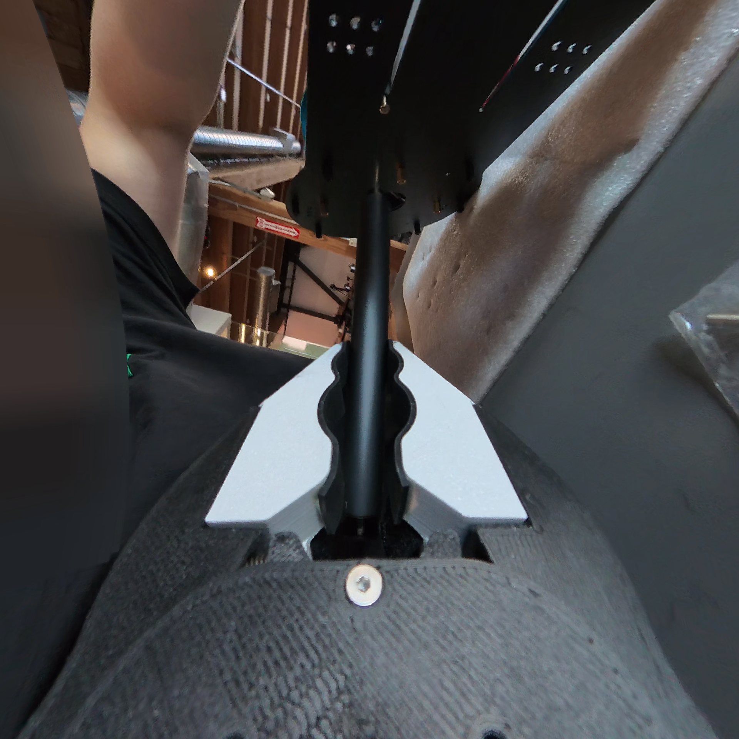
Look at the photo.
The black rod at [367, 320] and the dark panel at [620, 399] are 93 millimeters apart.
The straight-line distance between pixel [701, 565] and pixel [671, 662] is 23 millimeters.
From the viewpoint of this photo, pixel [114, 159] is 299 millimeters away.
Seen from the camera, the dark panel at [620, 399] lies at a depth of 98 millimeters.
